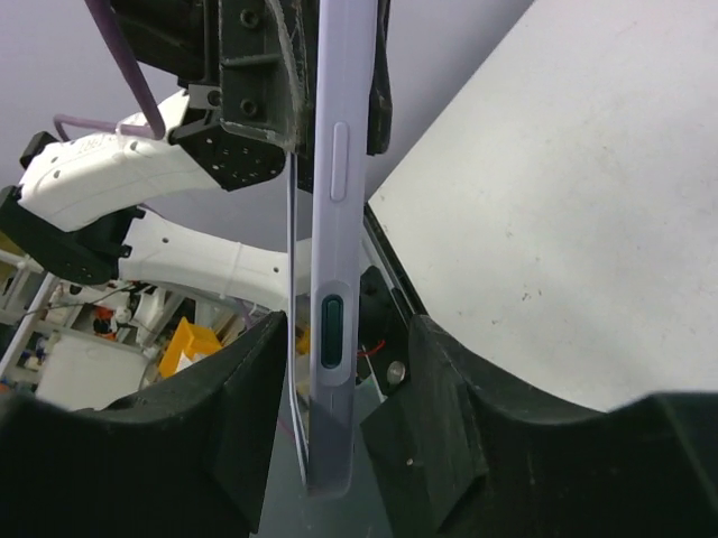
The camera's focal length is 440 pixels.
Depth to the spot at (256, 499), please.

Approx. 104 mm.

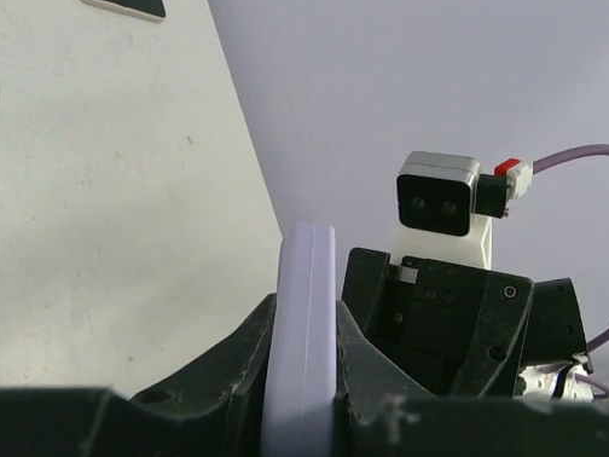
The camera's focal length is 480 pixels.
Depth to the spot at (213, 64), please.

Approx. 771 mm.

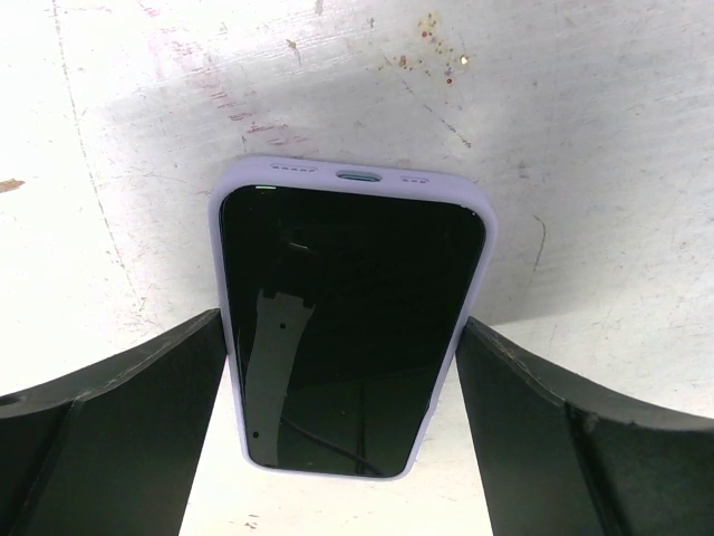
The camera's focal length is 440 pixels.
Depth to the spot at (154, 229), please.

Approx. 133 mm.

